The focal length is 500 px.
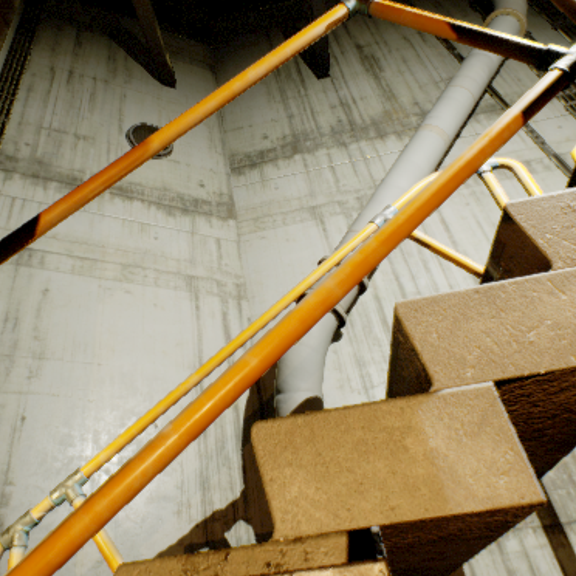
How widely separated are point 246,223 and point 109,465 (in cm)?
425

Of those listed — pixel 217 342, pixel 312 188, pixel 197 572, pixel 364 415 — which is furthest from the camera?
pixel 312 188

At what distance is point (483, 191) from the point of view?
25.8 feet

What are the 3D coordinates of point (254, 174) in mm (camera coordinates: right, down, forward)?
(-618, -2049, 8608)

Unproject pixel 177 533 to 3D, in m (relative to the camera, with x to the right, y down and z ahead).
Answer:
(-1.13, 2.39, 5.12)

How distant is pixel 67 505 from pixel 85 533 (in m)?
4.15

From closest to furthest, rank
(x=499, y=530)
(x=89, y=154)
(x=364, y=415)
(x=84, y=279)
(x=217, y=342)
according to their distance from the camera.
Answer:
(x=364, y=415)
(x=499, y=530)
(x=84, y=279)
(x=217, y=342)
(x=89, y=154)

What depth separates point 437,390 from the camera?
3.91 feet

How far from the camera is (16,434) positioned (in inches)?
189

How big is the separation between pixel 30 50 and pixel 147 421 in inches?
309

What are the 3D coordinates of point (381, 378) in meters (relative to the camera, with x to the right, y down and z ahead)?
(1.10, 1.06, 6.47)

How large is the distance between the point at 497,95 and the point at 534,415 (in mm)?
8692

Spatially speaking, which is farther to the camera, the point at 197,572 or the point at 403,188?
the point at 403,188

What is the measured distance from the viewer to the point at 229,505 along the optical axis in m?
5.54

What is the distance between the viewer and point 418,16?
2.15 metres

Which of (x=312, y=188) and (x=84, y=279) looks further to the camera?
(x=312, y=188)

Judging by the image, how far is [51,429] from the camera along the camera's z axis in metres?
4.98

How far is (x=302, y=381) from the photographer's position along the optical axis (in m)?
5.26

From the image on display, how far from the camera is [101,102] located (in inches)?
318

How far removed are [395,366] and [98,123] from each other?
25.5 feet

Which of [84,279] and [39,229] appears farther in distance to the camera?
[84,279]

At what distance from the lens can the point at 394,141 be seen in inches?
340

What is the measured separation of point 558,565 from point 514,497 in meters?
5.24
